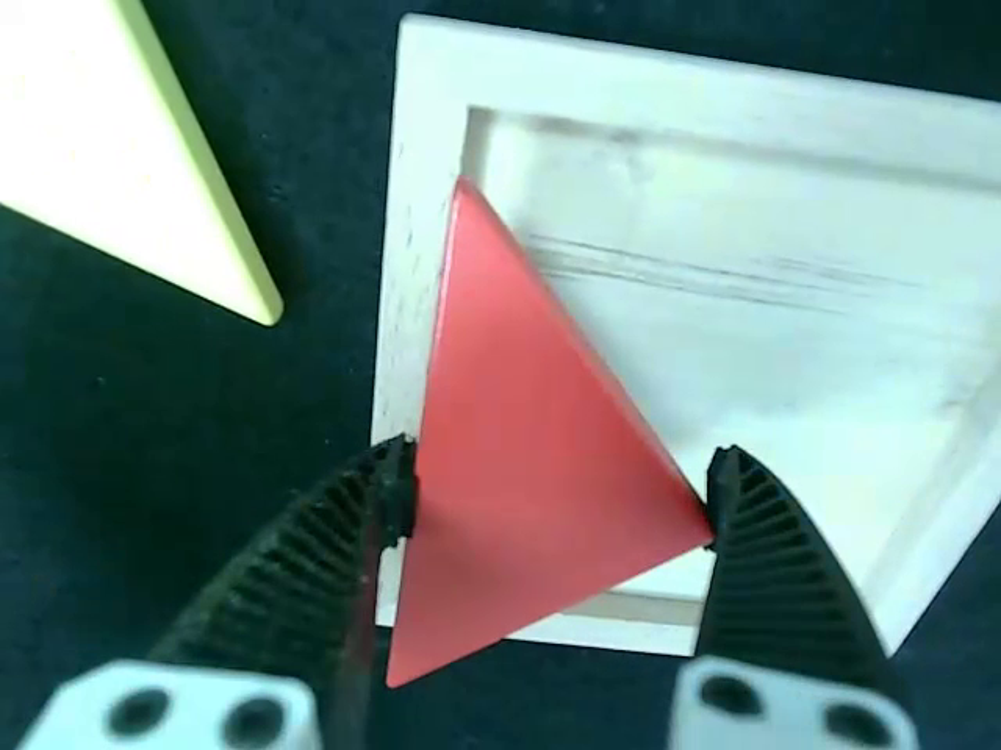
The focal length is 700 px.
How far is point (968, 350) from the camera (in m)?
0.130
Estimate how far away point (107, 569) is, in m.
0.159
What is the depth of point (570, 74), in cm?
10.3
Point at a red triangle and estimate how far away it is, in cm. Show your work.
Position in the image: (516, 471)
Opposite edges: (421, 431), (675, 464)
Size in pixels = √((675 − 421)² + (464 − 431)²) = 256 px
Real size ≈ 4.2 cm
Distance from the camera = focal length × real size / size in pixels = 700 × 4.2 / 256 = 11.5 cm
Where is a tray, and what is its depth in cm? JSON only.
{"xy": [782, 235], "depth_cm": 11.9}
